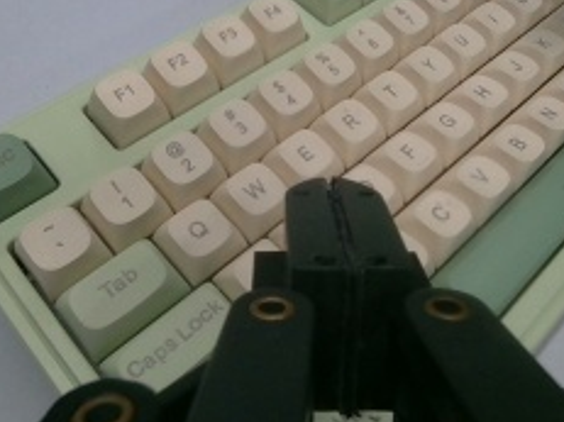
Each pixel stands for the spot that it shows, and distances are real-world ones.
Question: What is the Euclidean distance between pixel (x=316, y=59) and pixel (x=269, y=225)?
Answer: ~2.3 inches

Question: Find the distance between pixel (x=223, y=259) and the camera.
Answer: ~5.3 inches

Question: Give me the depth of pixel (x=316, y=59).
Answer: ~6.5 inches

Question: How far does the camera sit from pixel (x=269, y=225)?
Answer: ~5.5 inches

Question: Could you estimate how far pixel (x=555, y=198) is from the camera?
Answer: ~5.9 inches

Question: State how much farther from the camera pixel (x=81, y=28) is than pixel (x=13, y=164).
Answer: ~3.3 inches

